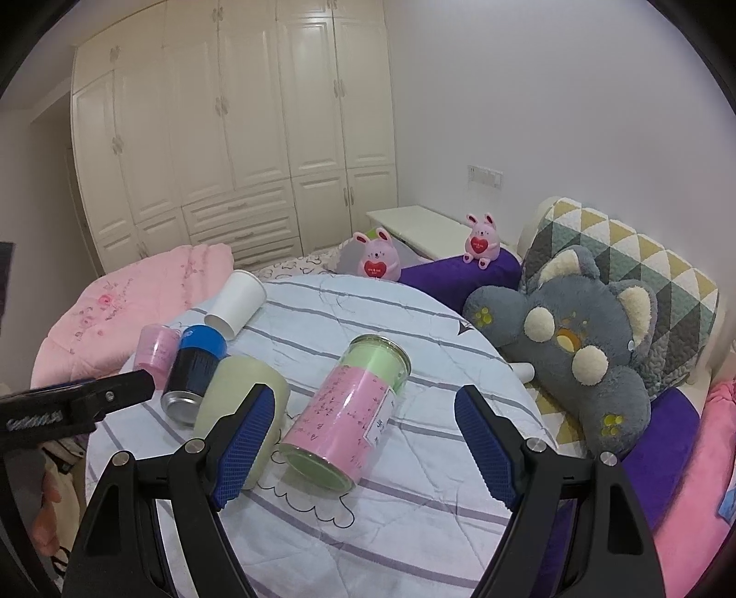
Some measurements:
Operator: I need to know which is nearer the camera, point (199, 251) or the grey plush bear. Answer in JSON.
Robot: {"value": "grey plush bear"}
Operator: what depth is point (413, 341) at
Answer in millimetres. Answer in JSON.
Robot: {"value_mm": 346}
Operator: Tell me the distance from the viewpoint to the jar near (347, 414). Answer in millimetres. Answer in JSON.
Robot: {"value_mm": 198}
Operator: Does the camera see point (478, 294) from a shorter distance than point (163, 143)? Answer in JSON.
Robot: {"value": true}
